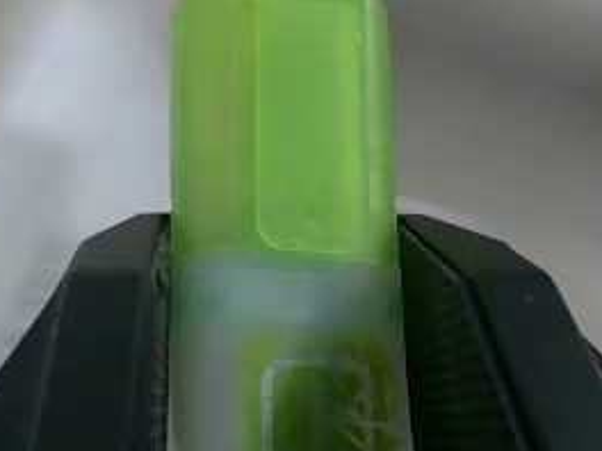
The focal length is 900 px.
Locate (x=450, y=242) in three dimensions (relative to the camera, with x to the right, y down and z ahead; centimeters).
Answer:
(1.4, 0.2, 9.0)

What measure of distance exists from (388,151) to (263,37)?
0.018 m

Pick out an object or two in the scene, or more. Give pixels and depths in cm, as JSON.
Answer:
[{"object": "light-green highlighter", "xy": [279, 317], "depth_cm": 8.6}]

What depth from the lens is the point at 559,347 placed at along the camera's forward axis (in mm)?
71

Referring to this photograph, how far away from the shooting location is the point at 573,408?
0.215ft

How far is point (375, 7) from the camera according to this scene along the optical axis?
0.341ft

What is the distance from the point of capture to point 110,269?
81mm

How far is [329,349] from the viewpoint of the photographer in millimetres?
86

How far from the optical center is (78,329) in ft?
0.236

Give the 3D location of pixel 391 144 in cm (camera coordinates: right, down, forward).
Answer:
(1.0, -0.9, 10.0)

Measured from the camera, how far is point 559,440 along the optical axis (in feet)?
0.207

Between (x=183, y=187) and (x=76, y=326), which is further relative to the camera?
(x=183, y=187)

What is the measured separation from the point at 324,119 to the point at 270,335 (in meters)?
0.024

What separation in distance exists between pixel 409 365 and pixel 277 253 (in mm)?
17

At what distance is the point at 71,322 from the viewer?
7.2 cm
